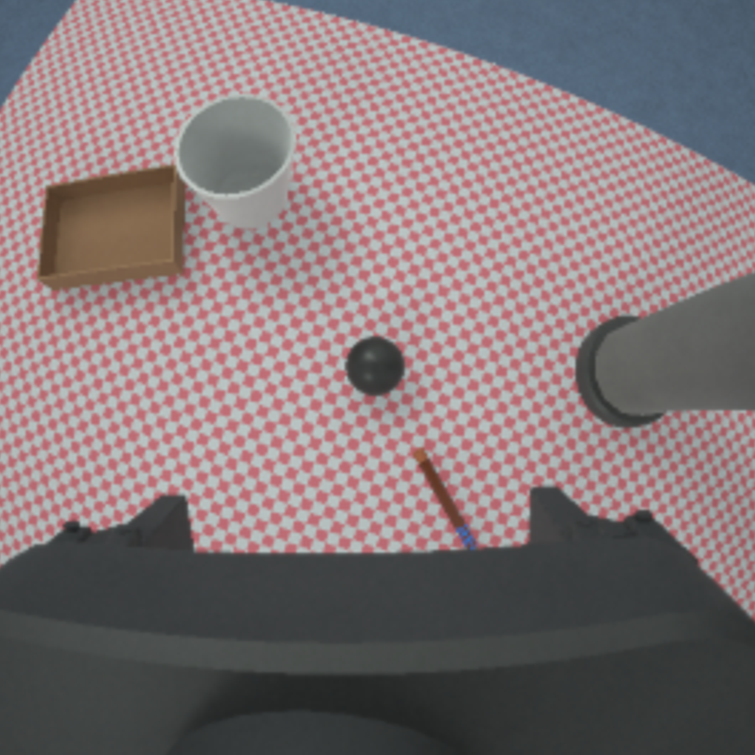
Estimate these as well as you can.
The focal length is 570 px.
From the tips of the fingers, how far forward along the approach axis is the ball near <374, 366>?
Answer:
23.2 centimetres.
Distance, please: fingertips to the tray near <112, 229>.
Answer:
38.1 centimetres.
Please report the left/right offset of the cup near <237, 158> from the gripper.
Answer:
11.1 centimetres to the left.
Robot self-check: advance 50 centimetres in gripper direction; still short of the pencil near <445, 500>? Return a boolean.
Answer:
False
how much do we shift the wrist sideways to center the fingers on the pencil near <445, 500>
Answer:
5.2 centimetres to the right.
